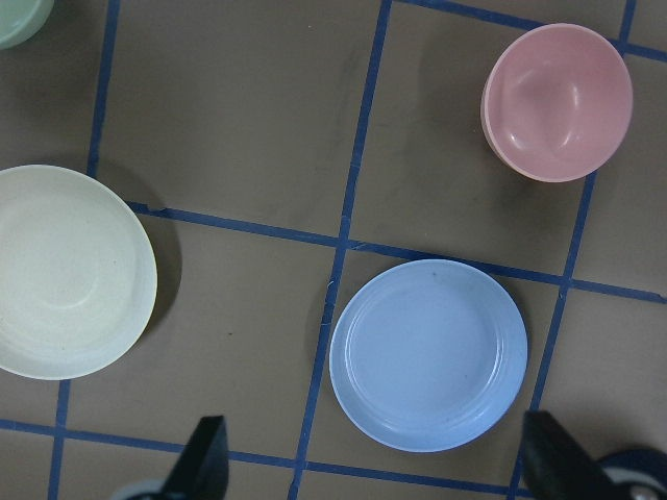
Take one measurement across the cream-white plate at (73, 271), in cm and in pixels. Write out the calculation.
Actual size ≈ 19.5 cm
Opposite edges: (78, 172), (78, 377)
Apparent size = 377 - 172 = 205 px
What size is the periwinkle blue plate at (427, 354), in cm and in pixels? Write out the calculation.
Actual size ≈ 20.1 cm
Opposite edges: (329, 356), (526, 356)
Apparent size = 526 - 329 = 197 px
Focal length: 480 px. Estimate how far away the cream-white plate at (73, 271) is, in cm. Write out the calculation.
Depth = focal length × actual size / apparent size = 480 × 19.5 / 205 = 45.7 cm
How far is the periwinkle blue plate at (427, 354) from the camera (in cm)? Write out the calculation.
Depth = focal length × actual size / apparent size = 480 × 20.1 / 197 = 49.0 cm
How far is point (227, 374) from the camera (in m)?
0.498
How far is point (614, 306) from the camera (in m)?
0.516
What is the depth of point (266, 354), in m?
0.498
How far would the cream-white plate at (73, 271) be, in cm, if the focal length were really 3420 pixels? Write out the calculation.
Depth = focal length × actual size / apparent size = 3420 × 19.5 / 205 = 325.3 cm
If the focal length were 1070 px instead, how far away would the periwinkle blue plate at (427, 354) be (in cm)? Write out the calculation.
Depth = focal length × actual size / apparent size = 1070 × 20.1 / 197 = 109.2 cm
